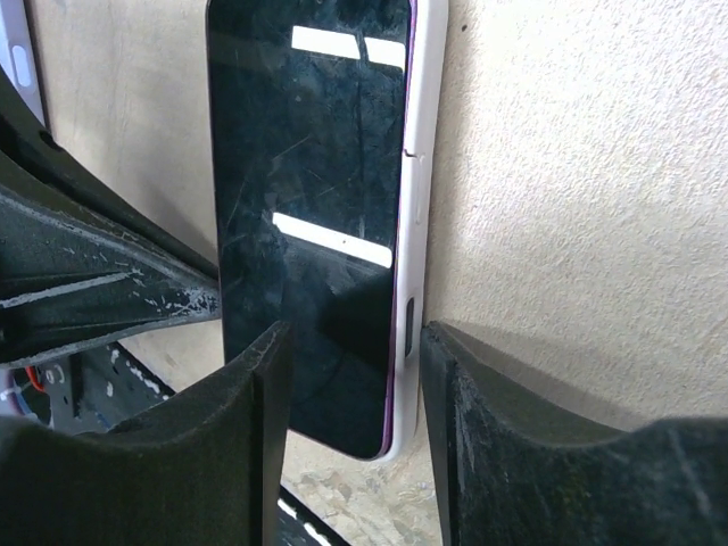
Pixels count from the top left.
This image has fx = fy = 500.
How do the surface at (404, 141) and the surface at (206, 425) compare, which is closer to the camera? surface at (206, 425)
Where along the depth axis is the surface at (445, 474), counting from the camera? Report lengths in mm. Just the number. 103
I wonder if the surface at (391, 191) is further away from the camera than the surface at (369, 402). Reply YES or NO. NO.
